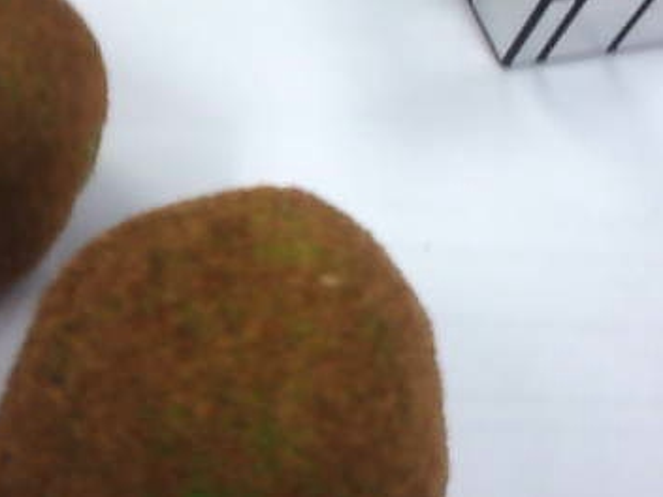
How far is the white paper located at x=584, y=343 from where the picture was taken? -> 16.7cm
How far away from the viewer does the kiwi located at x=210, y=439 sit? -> 7.5cm
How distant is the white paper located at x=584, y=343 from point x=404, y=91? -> 6.4cm
